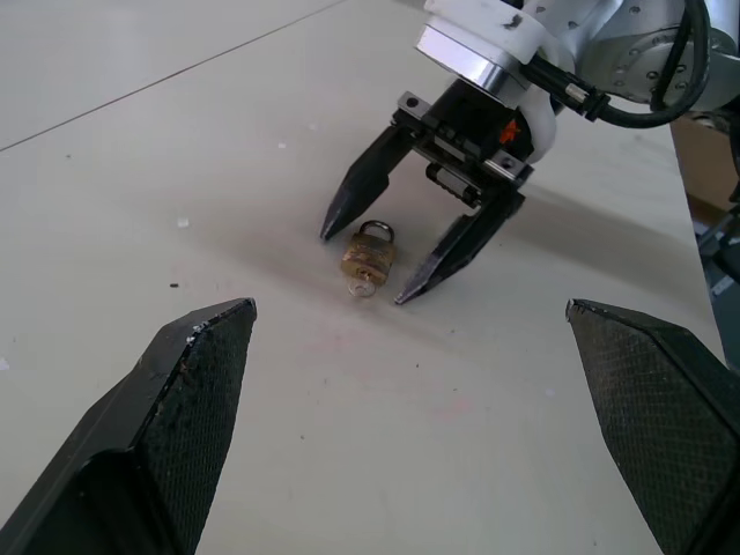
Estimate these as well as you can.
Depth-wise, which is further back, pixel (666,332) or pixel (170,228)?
pixel (170,228)

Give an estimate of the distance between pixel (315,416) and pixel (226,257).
3.5 inches

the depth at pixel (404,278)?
9.0 inches

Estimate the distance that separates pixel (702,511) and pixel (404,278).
6.8 inches

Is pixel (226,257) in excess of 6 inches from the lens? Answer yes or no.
yes

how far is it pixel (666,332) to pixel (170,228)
8.0 inches

